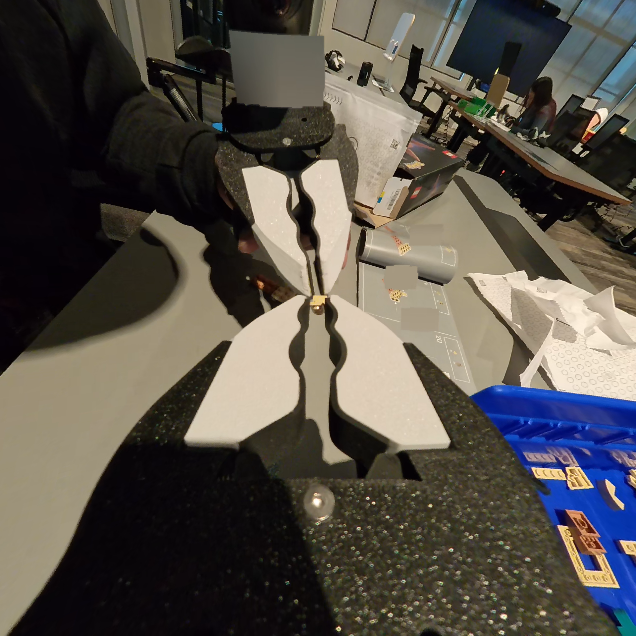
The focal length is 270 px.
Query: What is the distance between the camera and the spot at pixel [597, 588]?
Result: around 0.183 meters
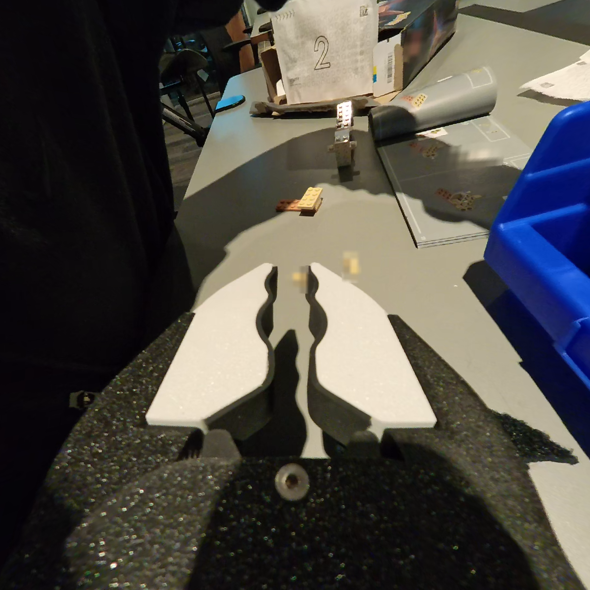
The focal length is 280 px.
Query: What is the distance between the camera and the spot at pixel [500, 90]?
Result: around 0.352 meters
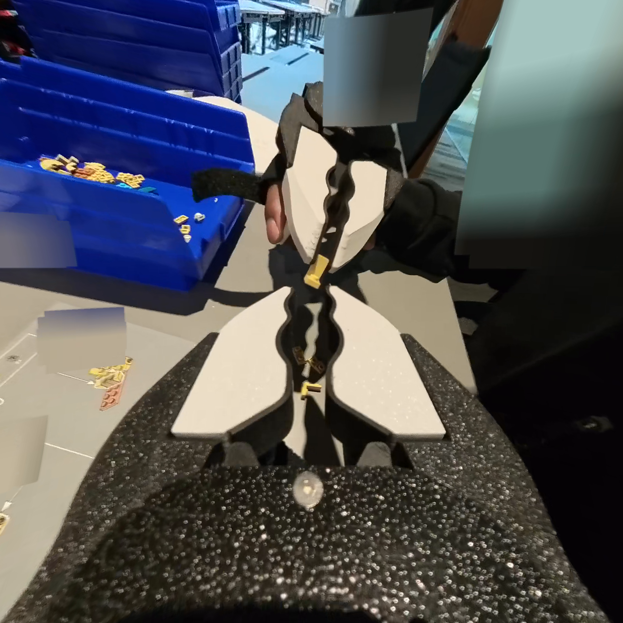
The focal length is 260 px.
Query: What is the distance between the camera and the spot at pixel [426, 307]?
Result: around 0.304 meters
